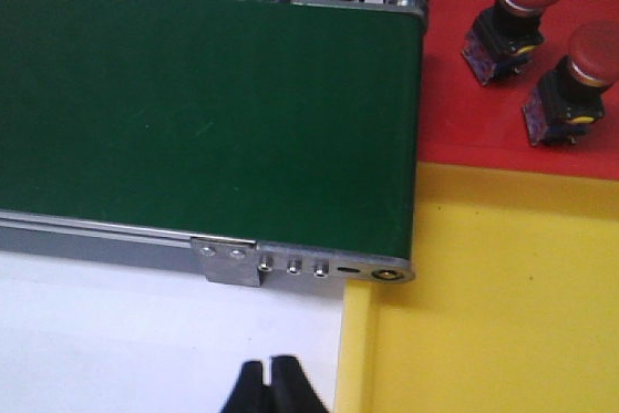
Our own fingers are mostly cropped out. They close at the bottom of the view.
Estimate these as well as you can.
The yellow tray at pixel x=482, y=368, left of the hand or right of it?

The yellow tray at pixel x=482, y=368? right.

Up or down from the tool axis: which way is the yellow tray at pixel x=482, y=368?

Move down.

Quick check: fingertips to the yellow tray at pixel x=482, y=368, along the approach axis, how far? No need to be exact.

7 inches ahead.

